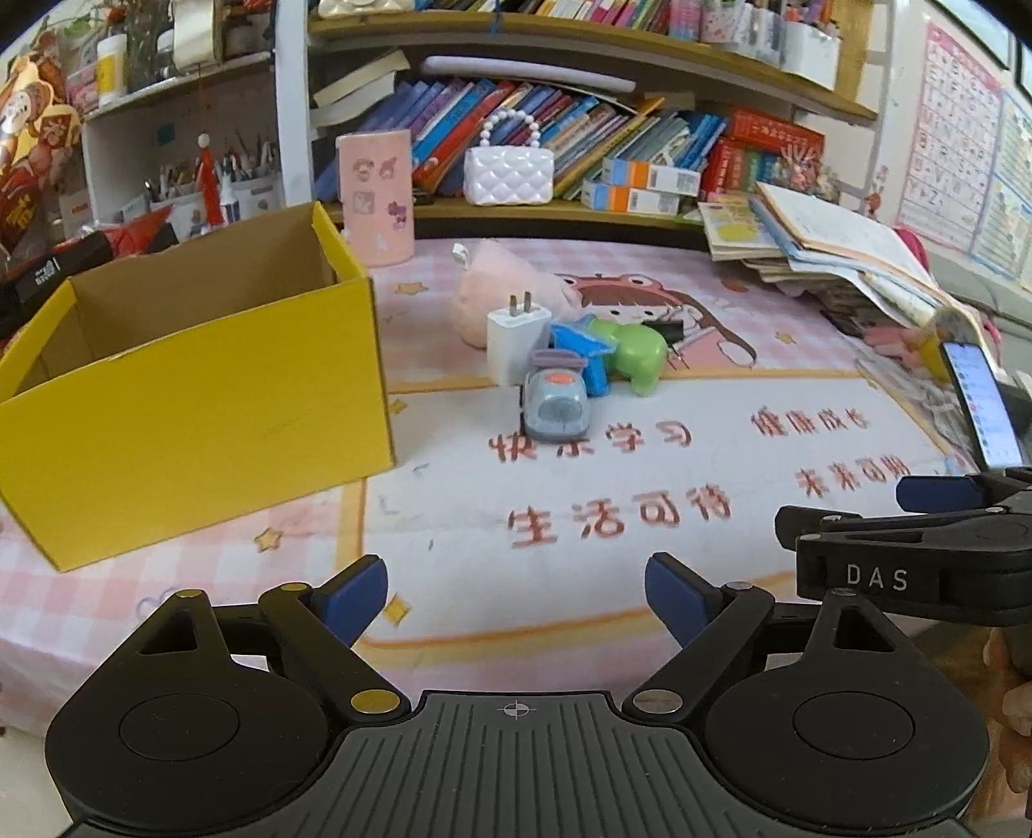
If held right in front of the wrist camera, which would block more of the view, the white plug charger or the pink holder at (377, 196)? the pink holder
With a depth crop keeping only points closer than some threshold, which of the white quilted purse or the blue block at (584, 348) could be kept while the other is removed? the blue block
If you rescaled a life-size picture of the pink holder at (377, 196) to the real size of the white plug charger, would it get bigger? no
